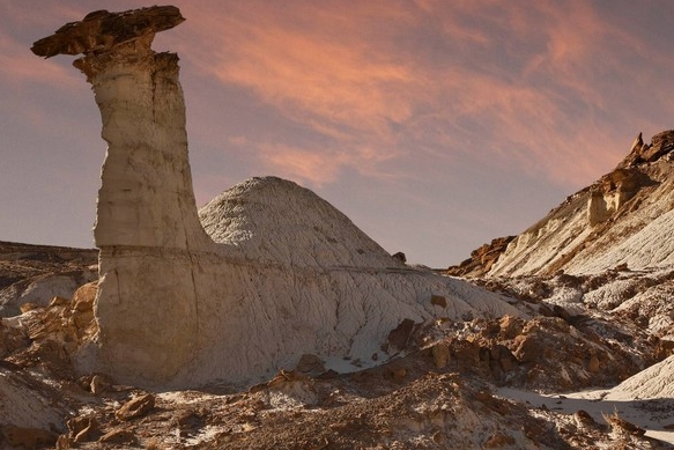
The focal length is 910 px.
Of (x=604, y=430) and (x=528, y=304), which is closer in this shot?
(x=604, y=430)

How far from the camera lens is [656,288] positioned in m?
33.0

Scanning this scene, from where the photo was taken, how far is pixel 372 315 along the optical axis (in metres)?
28.0

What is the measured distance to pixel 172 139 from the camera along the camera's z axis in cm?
2619

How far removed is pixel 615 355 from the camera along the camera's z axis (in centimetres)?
2544

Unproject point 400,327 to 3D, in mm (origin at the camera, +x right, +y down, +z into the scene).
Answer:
(1891, 3061, 27088)

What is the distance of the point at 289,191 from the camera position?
105 ft

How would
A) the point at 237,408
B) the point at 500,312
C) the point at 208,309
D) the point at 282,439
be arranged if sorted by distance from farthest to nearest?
the point at 500,312
the point at 208,309
the point at 237,408
the point at 282,439

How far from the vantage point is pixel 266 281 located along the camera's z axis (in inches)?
1074

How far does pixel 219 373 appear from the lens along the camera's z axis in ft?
80.5

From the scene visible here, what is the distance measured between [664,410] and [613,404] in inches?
55.1

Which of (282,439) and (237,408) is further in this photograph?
(237,408)

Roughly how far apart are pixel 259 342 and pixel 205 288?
2.18 meters

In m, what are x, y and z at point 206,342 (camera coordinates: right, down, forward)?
(-3.58, 3.23, 24.95)

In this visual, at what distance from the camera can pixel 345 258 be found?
99.9ft

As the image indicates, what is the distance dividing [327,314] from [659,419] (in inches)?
453

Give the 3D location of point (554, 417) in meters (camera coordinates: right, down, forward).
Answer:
(4.45, 3.93, 18.64)

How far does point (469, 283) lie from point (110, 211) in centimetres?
1367

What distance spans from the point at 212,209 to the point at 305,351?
6616mm

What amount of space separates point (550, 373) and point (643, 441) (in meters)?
6.32

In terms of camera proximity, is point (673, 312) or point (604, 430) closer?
point (604, 430)

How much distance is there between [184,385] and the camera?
23.8m

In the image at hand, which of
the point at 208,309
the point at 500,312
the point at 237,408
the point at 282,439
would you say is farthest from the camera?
the point at 500,312
